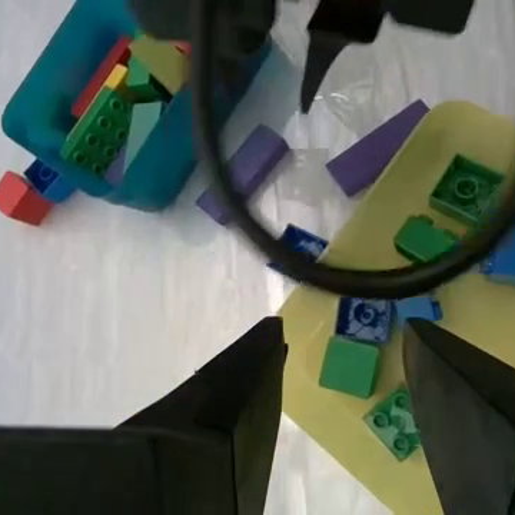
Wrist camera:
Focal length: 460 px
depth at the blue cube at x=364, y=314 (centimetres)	27.8
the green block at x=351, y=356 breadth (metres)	0.031
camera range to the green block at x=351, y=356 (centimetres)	26.4
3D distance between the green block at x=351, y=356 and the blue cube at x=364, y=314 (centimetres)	2.8
